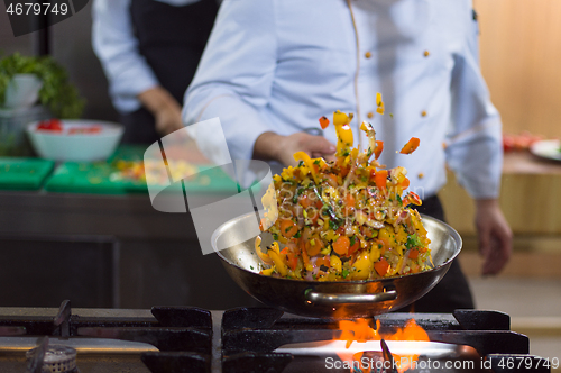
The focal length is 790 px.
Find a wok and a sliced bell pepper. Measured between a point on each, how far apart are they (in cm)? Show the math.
Wok: pixel (332, 290), depth ≈ 103.9 cm
Sliced bell pepper: pixel (342, 133), depth ≈ 114.7 cm
Difference across the image ≈ 21.5 cm
Depth difference = 114.7 - 103.9 = 10.8 cm
Total distance = √(difference across the image² + depth difference²) = √(21.5² + 10.8²) = 24.1 cm
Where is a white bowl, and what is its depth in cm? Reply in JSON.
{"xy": [75, 140], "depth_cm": 188.2}
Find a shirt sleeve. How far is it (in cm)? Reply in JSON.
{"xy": [475, 126], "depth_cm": 170.0}
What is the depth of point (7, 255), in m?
1.766
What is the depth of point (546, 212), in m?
2.520
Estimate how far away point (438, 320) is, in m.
1.259
